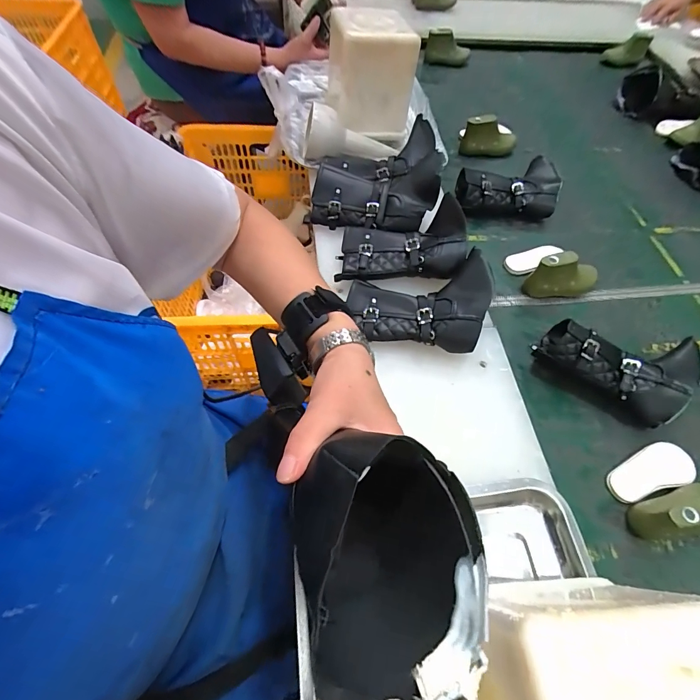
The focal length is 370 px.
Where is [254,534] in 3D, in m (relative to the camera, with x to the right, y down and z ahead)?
(-0.100, 0.192, 0.383)

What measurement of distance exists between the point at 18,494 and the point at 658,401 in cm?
64.4

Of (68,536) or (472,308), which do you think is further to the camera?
(472,308)

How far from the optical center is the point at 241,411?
0.471 meters

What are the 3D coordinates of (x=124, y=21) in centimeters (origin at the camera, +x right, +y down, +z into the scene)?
(-48.5, -70.7, 79.0)

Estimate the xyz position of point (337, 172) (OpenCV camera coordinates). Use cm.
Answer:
(-2.0, -28.3, 58.4)

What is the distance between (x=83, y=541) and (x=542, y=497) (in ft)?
1.344

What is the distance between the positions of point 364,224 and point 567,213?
0.439 metres

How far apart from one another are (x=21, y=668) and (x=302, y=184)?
1090 millimetres

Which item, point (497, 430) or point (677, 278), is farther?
point (677, 278)

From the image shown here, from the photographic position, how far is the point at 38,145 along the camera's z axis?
0.163m

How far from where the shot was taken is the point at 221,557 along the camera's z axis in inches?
13.24

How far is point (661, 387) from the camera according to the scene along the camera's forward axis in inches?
19.35

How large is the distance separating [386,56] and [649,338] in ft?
2.024

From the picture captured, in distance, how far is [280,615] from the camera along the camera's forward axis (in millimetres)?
404

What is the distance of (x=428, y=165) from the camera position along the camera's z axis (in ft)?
1.919

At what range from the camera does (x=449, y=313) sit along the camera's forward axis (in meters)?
0.486

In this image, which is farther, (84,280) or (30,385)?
(84,280)

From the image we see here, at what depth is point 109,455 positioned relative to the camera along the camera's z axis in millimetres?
168

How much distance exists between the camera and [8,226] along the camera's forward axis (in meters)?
0.146

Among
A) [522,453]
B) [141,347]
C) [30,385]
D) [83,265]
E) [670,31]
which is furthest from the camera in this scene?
[670,31]

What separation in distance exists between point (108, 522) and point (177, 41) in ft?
3.116

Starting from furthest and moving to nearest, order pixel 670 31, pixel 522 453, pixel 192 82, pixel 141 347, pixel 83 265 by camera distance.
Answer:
pixel 670 31, pixel 192 82, pixel 522 453, pixel 141 347, pixel 83 265
